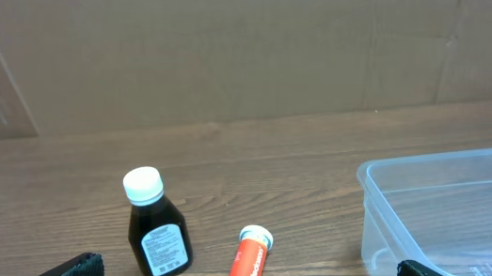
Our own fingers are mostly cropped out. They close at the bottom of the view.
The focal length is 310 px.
The Euclidean distance from the gripper fingertips to the white cap located at (144, 186) is 0.18 metres.
The Euclidean distance from the gripper fingertips to the dark bottle located at (158, 233) is 0.19 metres.
